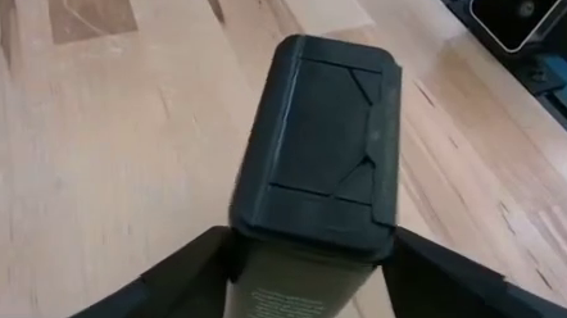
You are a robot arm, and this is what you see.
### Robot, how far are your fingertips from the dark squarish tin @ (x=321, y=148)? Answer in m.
About 0.04m.

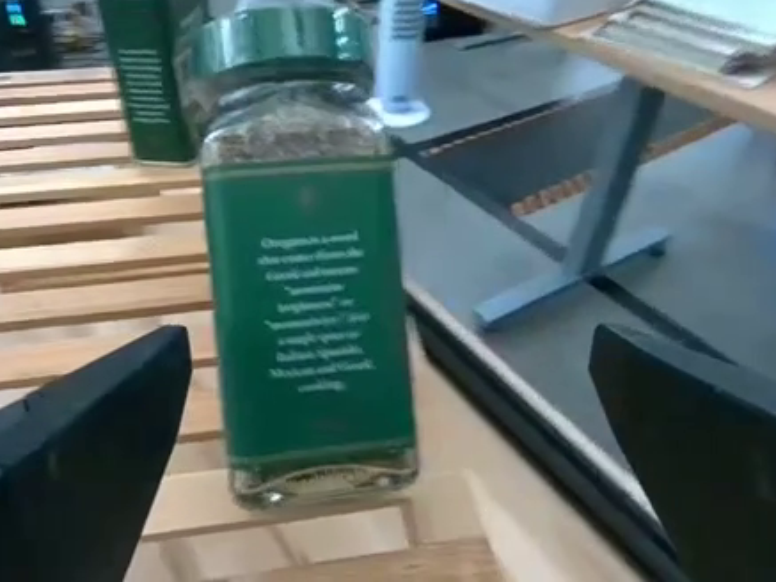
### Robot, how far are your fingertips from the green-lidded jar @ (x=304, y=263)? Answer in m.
About 0.03m.

